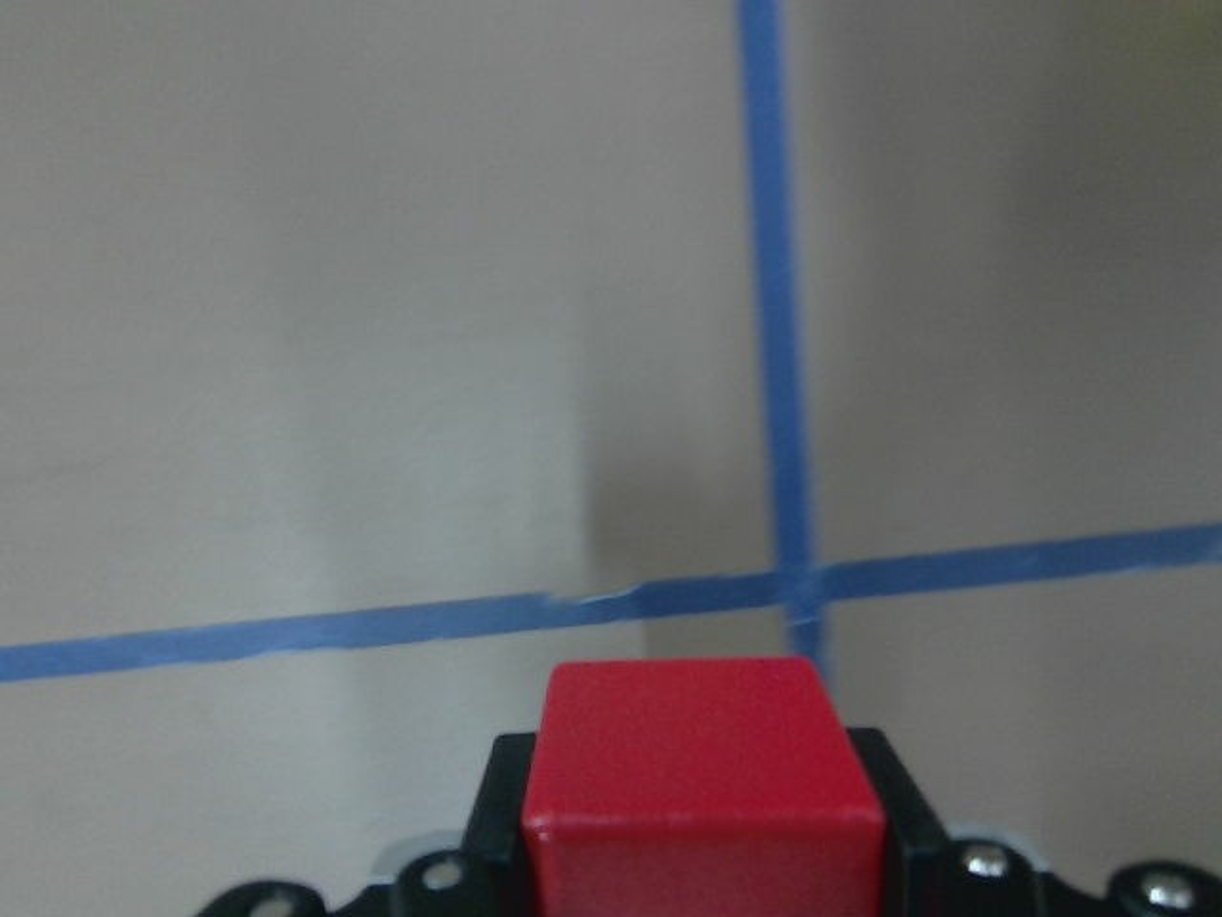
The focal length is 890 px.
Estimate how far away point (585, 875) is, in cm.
12.5
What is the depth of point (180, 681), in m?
0.248
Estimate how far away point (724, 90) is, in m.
0.220
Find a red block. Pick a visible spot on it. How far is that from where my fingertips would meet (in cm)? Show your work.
Where the fingertips would meet: at (684, 779), depth ~ 16.0 cm
Red block: at (697, 788), depth ~ 13.1 cm
Forward = object depth - fingertip depth = 13.1 - 16.0 = -2.9 cm
Right of the fingertips ~ 0.0 cm
Down from the fingertips ~ -0.9 cm
Straight-line distance = sqrt(forward**2 + right**2 + down**2) = sqrt((-2.9)**2 + 0.0**2 + (-0.9)**2) = 3.0 cm
